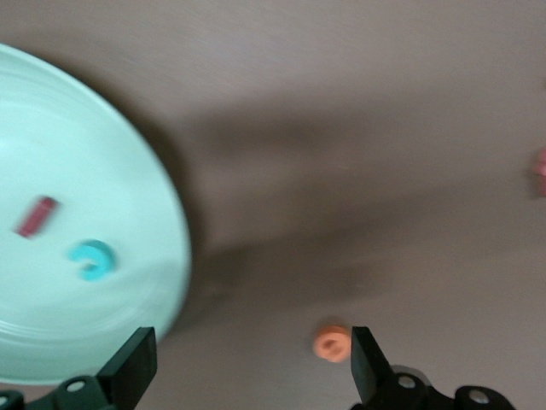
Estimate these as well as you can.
| measured fingertip distance to the green plate seen at [69, 149] | 13.7 cm. |
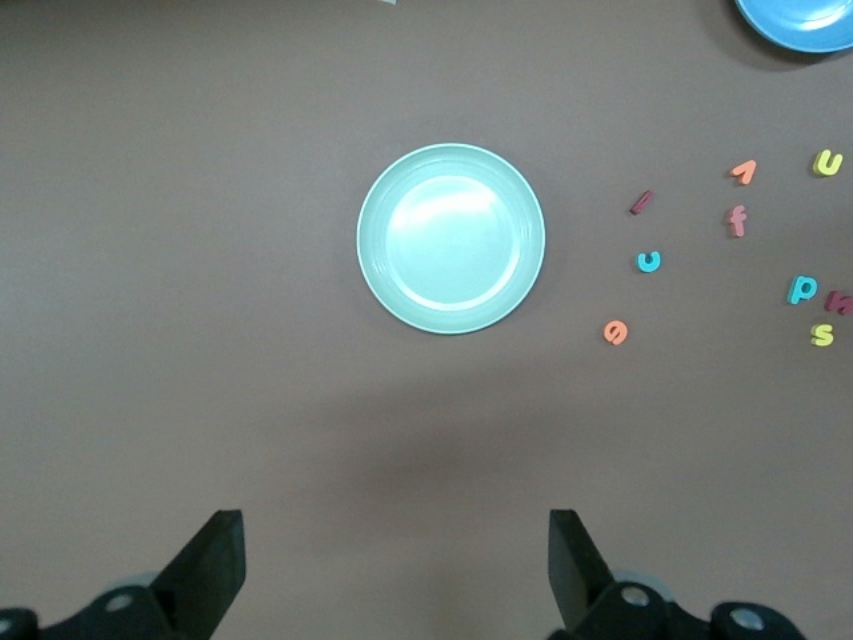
| measured fingertip distance to the green plate seen at [451, 226] | 42.9 cm. |
